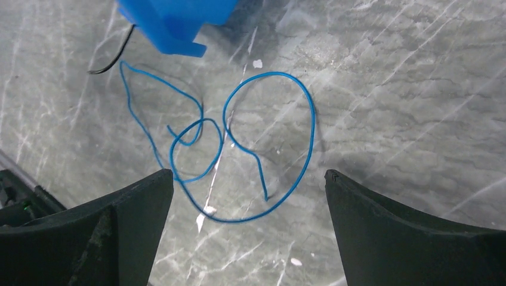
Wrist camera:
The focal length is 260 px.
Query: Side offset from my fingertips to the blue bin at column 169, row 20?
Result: left 3.8 centimeters
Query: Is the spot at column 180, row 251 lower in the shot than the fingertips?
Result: yes
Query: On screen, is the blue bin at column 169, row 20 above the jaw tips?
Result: yes
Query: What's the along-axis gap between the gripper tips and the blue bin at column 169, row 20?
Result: 4.6 centimeters
